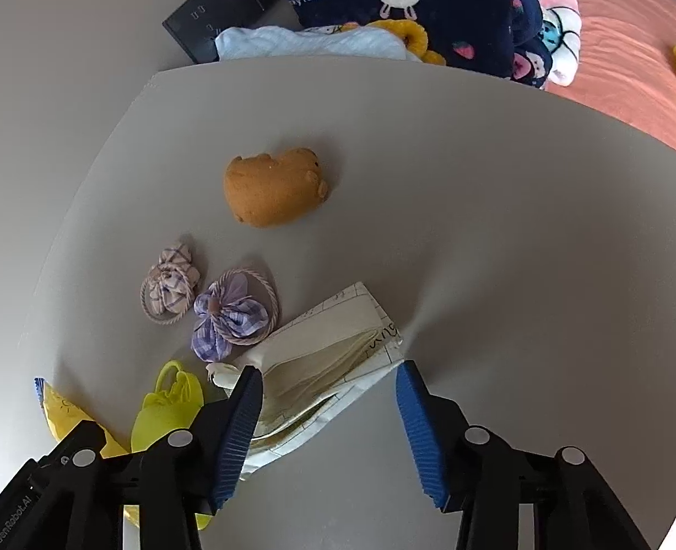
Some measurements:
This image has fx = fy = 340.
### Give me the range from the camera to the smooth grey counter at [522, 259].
I'd say 12.3 centimeters.

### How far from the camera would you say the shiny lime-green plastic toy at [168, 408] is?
11.8 centimeters from the camera.

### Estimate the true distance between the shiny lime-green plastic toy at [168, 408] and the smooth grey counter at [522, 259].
Around 15.6 centimeters.

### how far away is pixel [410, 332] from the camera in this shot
Its depth is about 12.8 centimeters.

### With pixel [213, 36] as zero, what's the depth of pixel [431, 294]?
Something like -17.5 centimeters.

